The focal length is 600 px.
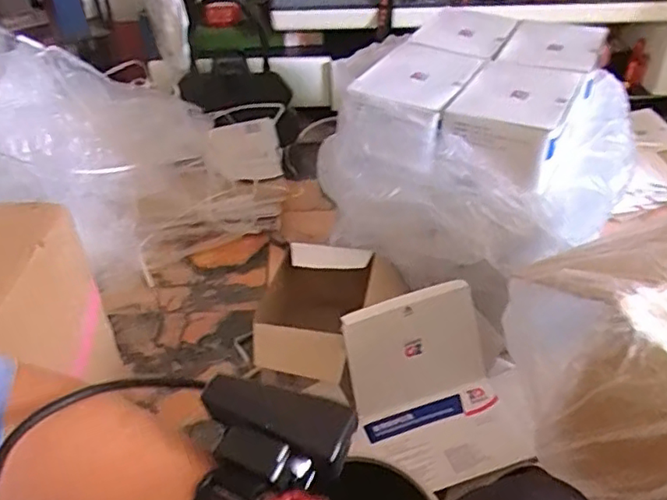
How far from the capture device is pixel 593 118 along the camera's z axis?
118.7 cm

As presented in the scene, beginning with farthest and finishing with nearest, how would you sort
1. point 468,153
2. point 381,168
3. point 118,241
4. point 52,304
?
point 118,241 → point 381,168 → point 468,153 → point 52,304

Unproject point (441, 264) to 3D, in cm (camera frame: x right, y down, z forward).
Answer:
(21.3, 2.8, 117.5)

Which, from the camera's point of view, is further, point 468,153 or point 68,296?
point 468,153

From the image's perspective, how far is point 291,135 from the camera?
6.094 ft

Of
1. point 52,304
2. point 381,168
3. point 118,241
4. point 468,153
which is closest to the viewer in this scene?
point 52,304

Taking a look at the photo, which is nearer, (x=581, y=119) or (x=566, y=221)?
(x=566, y=221)

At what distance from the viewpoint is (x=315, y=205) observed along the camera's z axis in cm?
161.2

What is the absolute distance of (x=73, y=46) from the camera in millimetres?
1871

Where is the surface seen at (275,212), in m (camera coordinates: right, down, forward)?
(-0.152, -0.099, 1.563)

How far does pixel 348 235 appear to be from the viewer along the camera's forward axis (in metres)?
1.231

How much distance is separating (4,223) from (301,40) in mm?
1317

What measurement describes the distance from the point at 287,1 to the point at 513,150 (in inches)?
41.34

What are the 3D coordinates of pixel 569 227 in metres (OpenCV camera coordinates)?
(0.429, -0.042, 1.084)

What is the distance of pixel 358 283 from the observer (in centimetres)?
116.7

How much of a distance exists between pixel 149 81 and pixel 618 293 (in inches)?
59.92

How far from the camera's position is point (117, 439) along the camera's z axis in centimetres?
27.2

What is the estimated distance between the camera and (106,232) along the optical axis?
1.423 metres

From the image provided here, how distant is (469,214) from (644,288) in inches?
17.54

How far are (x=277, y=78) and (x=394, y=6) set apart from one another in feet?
1.358

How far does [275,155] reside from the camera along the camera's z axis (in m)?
1.724

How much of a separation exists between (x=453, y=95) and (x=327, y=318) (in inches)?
19.44
